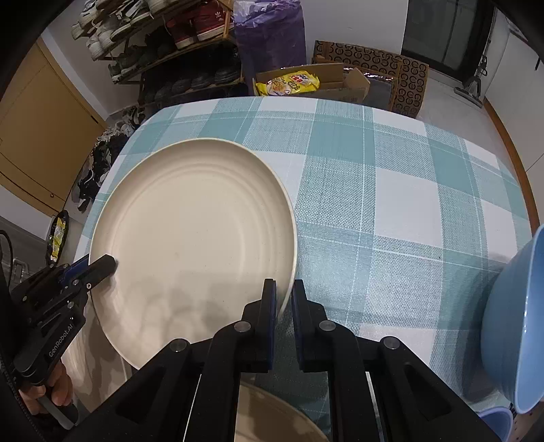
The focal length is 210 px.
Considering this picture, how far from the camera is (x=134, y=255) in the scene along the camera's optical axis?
0.514 feet

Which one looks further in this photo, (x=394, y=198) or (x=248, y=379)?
(x=394, y=198)

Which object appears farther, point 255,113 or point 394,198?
point 255,113

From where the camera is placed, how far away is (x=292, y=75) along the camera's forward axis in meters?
0.505

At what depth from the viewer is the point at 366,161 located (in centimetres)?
19.7

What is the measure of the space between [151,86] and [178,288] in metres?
1.150

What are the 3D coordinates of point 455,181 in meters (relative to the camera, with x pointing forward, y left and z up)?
(0.176, -0.205, 0.064)

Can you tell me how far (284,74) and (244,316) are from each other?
2.287 ft

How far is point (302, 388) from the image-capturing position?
5.39 inches

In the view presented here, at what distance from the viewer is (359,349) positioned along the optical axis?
0.068 metres

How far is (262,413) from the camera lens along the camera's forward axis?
119 mm

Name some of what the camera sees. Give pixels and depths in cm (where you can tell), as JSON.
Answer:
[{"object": "blue bowl", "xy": [517, 323]}, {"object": "large cream plate", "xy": [197, 238], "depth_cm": 15.6}]

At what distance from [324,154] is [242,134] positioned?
0.338 ft

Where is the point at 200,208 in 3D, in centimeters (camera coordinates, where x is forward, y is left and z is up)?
(16.1, 6.7, 2.2)

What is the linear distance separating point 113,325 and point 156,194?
0.128m

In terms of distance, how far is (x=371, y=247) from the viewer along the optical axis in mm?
168

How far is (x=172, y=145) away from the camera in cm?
16.3

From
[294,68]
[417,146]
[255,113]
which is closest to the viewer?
[417,146]
